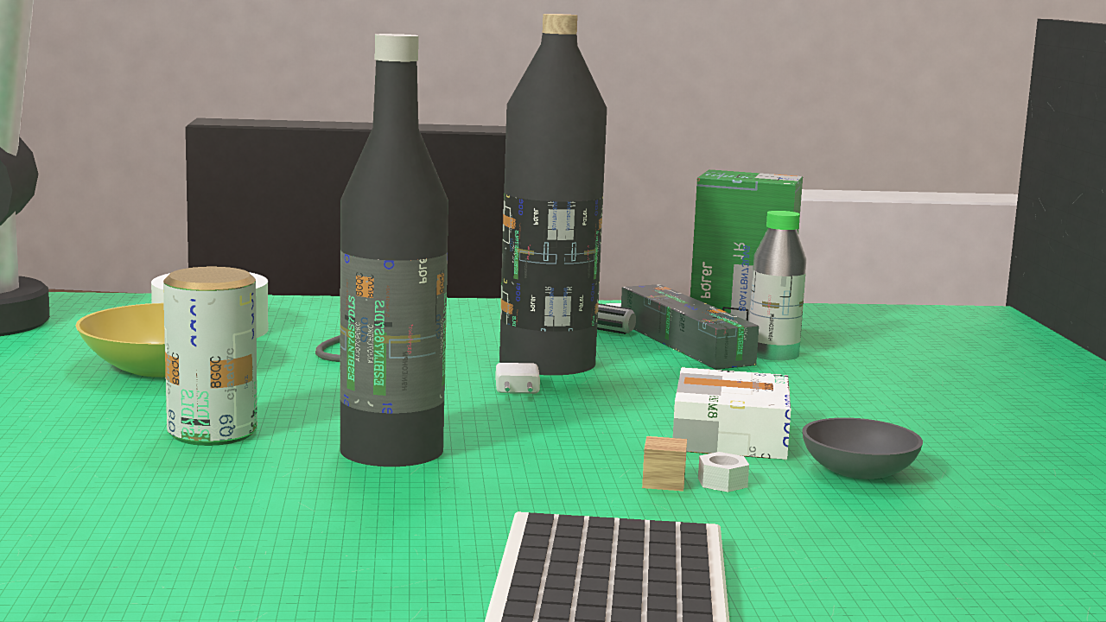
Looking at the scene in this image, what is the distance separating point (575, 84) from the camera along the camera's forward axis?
4.087 feet

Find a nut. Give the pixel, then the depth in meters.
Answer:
[723,472], 1.013 meters

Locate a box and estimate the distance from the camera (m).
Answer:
[733,413], 1.084 m

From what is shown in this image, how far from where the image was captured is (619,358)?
4.446 feet

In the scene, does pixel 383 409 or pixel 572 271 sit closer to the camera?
pixel 383 409

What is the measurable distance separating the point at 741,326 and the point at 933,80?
9.734 feet

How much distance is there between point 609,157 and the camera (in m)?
4.179

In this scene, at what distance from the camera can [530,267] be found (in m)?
1.271

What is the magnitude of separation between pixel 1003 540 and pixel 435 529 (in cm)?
36.7

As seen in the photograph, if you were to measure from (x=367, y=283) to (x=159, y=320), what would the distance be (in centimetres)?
38.7

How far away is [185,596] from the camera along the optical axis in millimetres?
819

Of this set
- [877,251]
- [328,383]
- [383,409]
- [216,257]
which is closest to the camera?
[383,409]

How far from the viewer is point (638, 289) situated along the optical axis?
1466 mm

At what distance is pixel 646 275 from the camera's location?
425.1cm

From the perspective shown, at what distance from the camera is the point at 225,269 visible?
3.573 feet

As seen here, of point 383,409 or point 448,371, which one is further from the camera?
point 448,371

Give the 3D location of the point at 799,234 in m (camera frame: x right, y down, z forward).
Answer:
(0.424, -0.131, 2.509)

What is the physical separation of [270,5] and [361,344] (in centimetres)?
329.8

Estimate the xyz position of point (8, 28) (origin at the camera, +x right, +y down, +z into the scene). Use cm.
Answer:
(-48.8, -25.3, 131.0)
